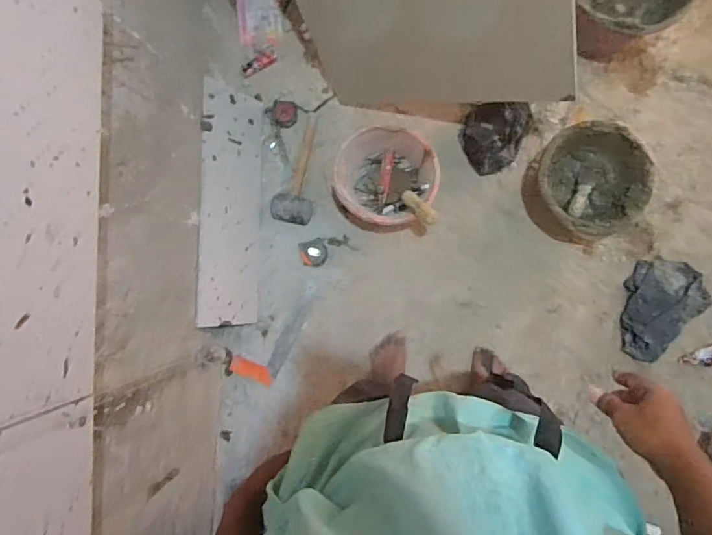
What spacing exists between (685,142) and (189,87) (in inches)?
49.35

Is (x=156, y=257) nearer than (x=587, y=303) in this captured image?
Yes

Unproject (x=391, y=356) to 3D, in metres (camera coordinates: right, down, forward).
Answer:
(0.096, 0.237, 1.326)

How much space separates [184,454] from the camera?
44.14 inches

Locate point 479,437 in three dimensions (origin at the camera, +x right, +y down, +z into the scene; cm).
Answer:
(9.7, 13.4, 39.0)

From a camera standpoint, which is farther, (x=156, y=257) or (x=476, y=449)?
(x=156, y=257)

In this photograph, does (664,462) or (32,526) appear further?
(32,526)

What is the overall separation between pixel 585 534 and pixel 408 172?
1.098 m

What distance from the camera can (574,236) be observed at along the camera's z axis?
4.181 ft

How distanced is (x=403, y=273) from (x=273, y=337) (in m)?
0.398

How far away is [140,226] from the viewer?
3.036ft

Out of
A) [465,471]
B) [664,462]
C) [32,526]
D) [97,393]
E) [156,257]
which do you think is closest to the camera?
[465,471]

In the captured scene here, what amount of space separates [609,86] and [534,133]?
245mm

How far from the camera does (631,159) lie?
3.749ft

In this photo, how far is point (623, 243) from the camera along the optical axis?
4.179 ft

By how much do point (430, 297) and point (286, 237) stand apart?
1.389 feet

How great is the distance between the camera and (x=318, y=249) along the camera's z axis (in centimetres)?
134.4

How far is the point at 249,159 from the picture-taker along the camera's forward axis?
52.14 inches

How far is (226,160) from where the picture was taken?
1253mm

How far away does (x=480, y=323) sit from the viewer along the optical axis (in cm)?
131.6

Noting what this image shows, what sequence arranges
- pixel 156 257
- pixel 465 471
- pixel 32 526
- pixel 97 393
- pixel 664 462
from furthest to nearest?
1. pixel 156 257
2. pixel 97 393
3. pixel 32 526
4. pixel 664 462
5. pixel 465 471

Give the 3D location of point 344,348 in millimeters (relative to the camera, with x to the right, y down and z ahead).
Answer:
(-31, 219, 1341)

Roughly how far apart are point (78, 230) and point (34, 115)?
0.169m
